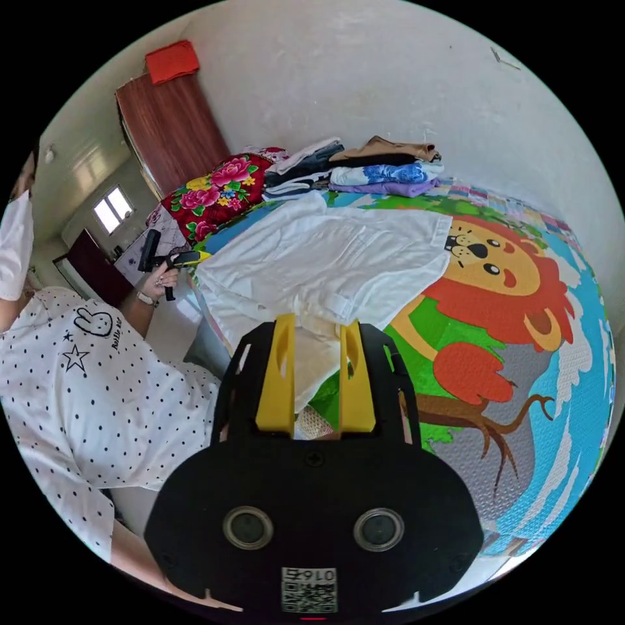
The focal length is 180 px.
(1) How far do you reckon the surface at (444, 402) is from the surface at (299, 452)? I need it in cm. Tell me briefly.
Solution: About 19.7 cm, straight-line.
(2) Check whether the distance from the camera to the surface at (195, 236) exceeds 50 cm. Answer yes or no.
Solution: yes
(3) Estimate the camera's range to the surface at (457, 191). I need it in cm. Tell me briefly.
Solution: It's roughly 50.5 cm from the lens.
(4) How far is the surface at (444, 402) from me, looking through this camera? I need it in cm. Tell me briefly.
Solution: It's about 16.2 cm away.
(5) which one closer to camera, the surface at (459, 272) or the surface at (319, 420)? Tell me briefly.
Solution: That would be the surface at (319, 420).
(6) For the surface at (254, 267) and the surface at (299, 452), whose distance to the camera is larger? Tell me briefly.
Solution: The surface at (254, 267) is farther.
